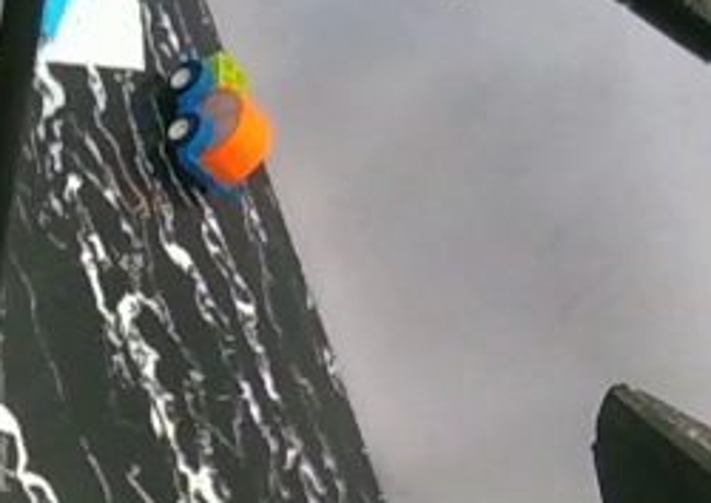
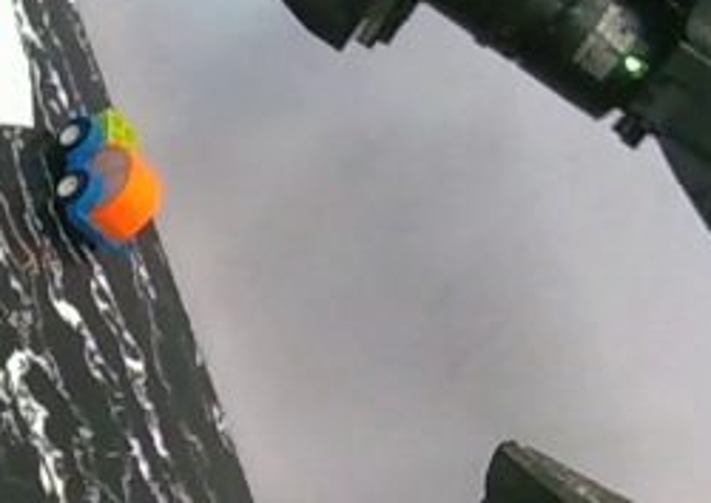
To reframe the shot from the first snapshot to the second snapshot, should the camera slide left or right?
Right.
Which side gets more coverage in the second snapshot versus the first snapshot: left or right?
Right.
